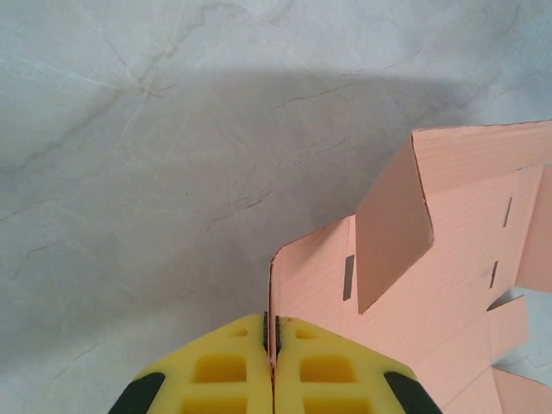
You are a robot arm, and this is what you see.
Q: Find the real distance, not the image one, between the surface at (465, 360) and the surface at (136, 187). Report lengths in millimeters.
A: ~229 millimetres
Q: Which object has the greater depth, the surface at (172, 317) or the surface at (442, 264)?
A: The surface at (442, 264)
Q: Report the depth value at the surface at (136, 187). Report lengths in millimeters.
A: ~141 millimetres
